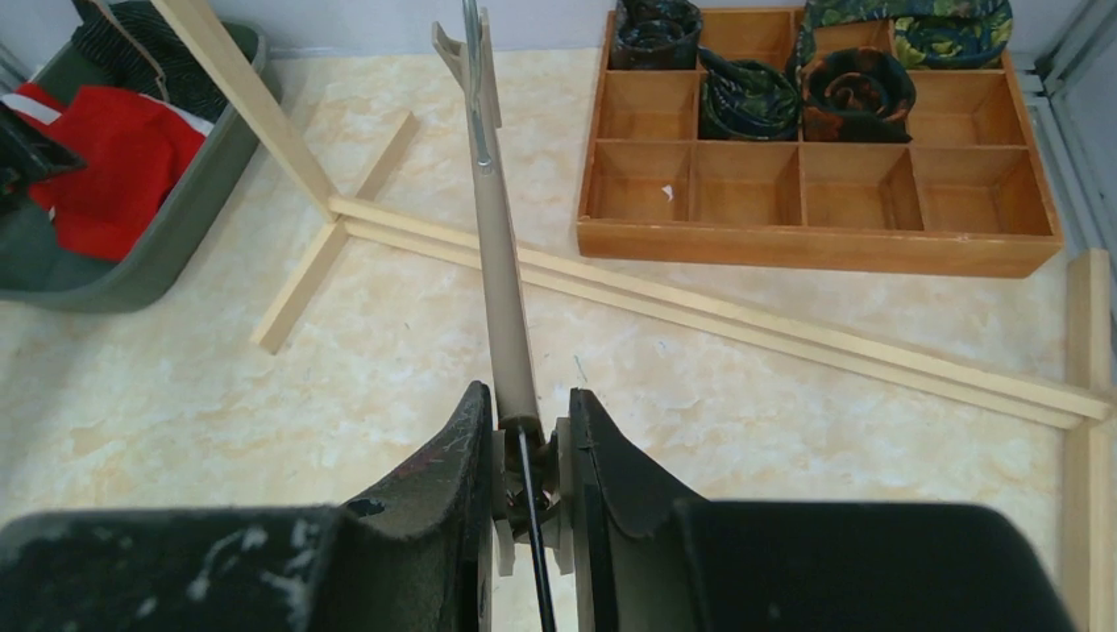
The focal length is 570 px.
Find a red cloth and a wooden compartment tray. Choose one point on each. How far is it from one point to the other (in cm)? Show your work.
Red cloth: pixel (129, 137), depth ≈ 55.8 cm
Wooden compartment tray: pixel (947, 181), depth ≈ 46.6 cm
Difference in the image plane ≈ 75.0 cm
Depth difference = 55.8 − 46.6 = 9.2 cm
Total distance = √(difference in the image plane² + depth difference²) = √(75.0² + 9.2²) = 75.6 cm
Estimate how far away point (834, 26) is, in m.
0.521
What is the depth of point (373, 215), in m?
0.484
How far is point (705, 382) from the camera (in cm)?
42.7
